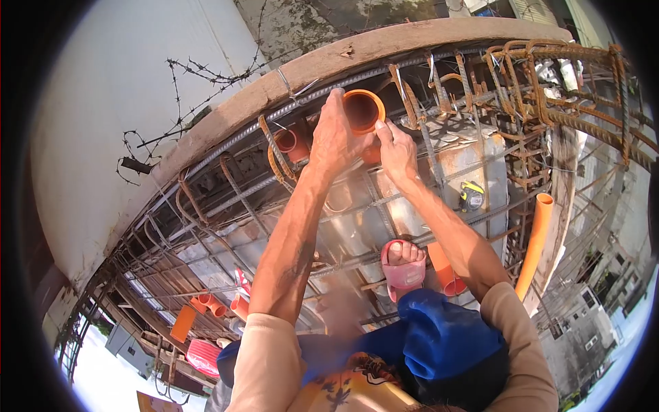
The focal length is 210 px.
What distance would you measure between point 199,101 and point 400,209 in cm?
215.4

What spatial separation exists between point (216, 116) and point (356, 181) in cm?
30.1

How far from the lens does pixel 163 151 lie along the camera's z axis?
719mm

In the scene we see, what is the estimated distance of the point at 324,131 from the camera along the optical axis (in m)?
0.311

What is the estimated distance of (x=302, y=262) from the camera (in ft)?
0.916

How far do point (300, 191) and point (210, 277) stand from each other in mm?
573

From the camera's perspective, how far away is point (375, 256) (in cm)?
48.7

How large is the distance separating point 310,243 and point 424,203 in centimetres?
18.3

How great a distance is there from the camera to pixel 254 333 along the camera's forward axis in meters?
0.203

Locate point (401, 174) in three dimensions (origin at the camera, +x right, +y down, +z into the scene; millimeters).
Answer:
(93, -55, 324)

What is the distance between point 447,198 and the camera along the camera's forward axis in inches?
17.51

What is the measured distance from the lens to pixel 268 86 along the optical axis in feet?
0.921

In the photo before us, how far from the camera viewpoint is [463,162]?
1.309ft

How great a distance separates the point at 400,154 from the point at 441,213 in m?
0.112

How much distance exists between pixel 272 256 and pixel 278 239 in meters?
0.025

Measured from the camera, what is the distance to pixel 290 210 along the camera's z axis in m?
0.298

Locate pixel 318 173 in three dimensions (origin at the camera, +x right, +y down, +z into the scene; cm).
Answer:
(-3.6, -5.4, 31.9)

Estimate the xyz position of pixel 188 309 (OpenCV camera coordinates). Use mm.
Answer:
(-761, 498, 746)
